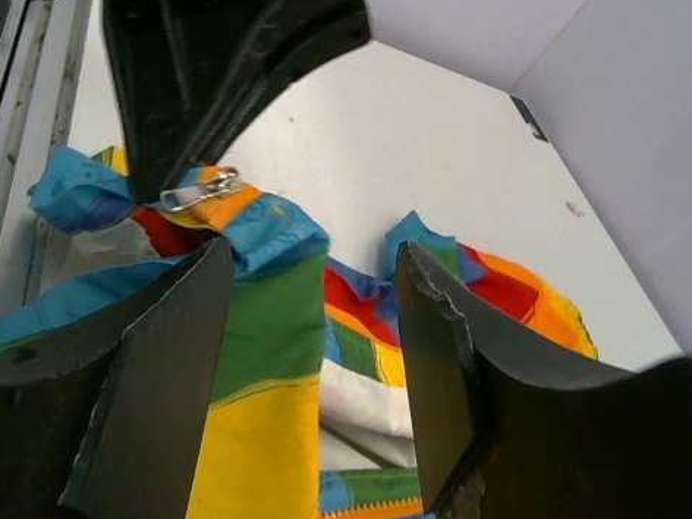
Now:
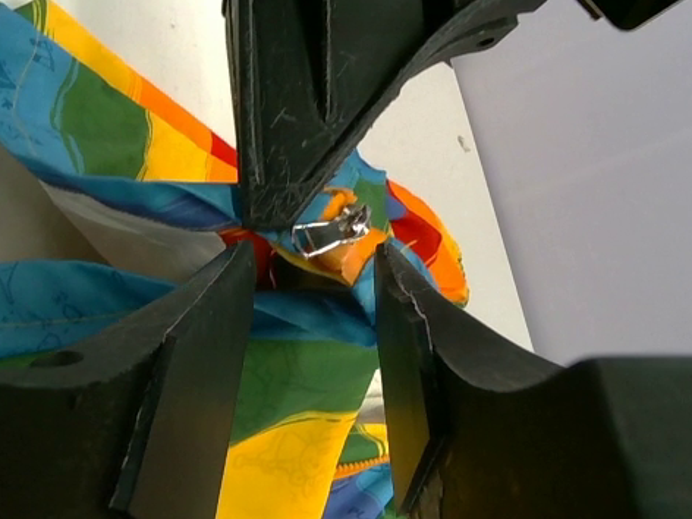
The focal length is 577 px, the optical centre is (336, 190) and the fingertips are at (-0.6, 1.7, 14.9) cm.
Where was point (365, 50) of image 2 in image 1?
[215, 57]
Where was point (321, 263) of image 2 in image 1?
[195, 216]
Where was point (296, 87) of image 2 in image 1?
[163, 95]
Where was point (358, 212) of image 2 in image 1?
[229, 175]
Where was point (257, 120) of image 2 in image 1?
[132, 124]
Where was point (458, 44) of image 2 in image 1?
[319, 38]
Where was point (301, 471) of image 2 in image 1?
[275, 441]
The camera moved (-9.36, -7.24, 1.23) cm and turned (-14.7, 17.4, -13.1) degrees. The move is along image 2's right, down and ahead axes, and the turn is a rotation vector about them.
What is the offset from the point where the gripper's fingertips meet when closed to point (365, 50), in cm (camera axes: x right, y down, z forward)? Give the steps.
Same point in image 1: (215, 57)
Lens distortion: small
With the camera's turn undone = (215, 57) rotated by (14.7, -17.4, 13.1) degrees = (50, -195)
Disparity in x = 50 − 365 = -315 px
Pixels from centre = 50 − 336 = -286 px
Depth = (focal length × move right − pixels from centre × move ahead) ÷ disparity = (577 × (-9.36) − (-286) × 1.23) ÷ (-315) = (-5400.72 − (-351.78)) ÷ (-315) = -5048.94 ÷ (-315) = 16.0 cm
Right of the camera = (x − centre x) × depth ÷ focal length = (365 − 336) × 16.0 ÷ 577 = 0.8 cm
Down from the camera = (y − centre y) × depth ÷ focal length = (50 − 190) × 16.0 ÷ 577 = -3.9 cm
From the fingertips = (right, down, depth) − fingertips = (0.8, -3.9, 16.0) − (-0.6, 1.7, 14.9) = (1.4, -5.6, 1.1) cm
Between the fingers? no
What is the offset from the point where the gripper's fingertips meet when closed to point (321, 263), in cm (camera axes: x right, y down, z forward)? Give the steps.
Same point in image 1: (195, 216)
Lens distortion: small
With the camera's turn undone = (195, 216) rotated by (14.7, -17.4, 13.1) degrees = (-4, -2)
Disparity in x = -4 − 321 = -325 px
Pixels from centre = -4 − 336 = -340 px
Depth = (focal length × move right − pixels from centre × move ahead) ÷ disparity = (577 × (-9.36) − (-340) × 1.23) ÷ (-325) = (-5400.72 − (-418.2)) ÷ (-325) = -4982.52 ÷ (-325) = 15.3 cm
Right of the camera = (x − centre x) × depth ÷ focal length = (321 − 336) × 15.3 ÷ 577 = -0.4 cm
Down from the camera = (y − centre y) × depth ÷ focal length = (263 − 190) × 15.3 ÷ 577 = 1.9 cm
From the fingertips = (right, down, depth) − fingertips = (-0.4, 1.9, 15.3) − (-0.6, 1.7, 14.9) = (0.2, 0.2, 0.4) cm
Between the fingers? yes
